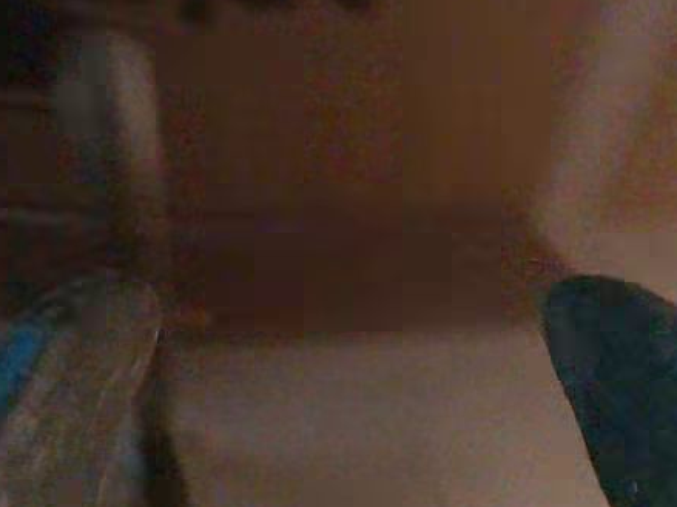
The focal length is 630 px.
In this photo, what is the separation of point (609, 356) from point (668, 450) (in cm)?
1.5

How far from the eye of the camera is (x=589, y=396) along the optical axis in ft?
0.294

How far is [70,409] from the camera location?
0.068 metres

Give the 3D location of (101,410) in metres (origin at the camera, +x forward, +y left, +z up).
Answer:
(0.075, 0.029, -0.019)

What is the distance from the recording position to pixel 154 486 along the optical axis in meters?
0.758

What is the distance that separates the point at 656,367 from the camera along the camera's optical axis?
7.4 cm

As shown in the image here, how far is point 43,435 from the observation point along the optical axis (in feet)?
0.205

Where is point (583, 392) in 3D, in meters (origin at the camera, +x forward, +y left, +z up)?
(0.092, -0.035, -0.020)

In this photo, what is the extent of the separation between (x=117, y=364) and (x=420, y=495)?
0.742 m

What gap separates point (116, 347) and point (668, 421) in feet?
0.219

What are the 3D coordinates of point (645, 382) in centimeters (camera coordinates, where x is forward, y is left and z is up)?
(7.6, -3.6, -1.5)

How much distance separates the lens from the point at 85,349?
0.239ft

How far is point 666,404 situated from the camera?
72 mm

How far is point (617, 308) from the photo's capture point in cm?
8.6

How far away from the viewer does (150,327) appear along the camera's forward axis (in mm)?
96
